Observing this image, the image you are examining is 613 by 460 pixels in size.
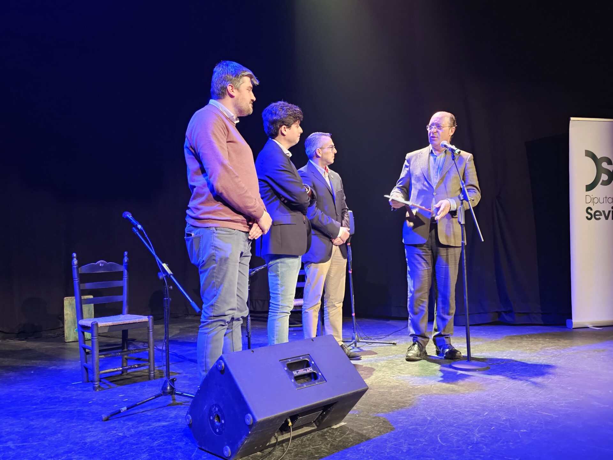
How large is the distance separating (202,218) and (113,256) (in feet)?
13.1

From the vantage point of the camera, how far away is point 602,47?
17.0 feet

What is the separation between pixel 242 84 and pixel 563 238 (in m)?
4.12

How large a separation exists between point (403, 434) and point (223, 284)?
1021 mm

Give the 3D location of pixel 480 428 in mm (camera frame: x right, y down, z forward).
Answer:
(758, 865, 2229)

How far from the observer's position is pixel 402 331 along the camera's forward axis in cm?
507

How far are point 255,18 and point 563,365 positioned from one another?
16.2 feet

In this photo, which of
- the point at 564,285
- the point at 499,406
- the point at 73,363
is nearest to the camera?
the point at 499,406

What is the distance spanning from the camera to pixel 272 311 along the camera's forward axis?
279 centimetres

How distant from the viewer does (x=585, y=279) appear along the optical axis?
487cm

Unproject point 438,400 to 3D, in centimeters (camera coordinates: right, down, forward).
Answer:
(69, 89, 266)

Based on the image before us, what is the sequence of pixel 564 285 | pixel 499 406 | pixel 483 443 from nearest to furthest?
pixel 483 443 → pixel 499 406 → pixel 564 285

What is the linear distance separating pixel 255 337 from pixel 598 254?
3377mm

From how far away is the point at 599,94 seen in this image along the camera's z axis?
17.1 ft

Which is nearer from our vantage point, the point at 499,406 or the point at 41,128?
the point at 499,406

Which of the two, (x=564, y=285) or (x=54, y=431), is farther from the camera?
(x=564, y=285)

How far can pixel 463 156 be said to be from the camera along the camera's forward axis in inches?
144

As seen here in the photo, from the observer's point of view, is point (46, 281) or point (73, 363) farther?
point (46, 281)

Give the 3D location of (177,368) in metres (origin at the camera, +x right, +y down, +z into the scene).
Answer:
(-0.92, 0.99, 3.63)

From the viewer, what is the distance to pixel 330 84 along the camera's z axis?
234 inches

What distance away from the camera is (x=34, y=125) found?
5.39 meters

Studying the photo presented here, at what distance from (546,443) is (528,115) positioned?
4.04 meters

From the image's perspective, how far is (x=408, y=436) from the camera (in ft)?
7.06
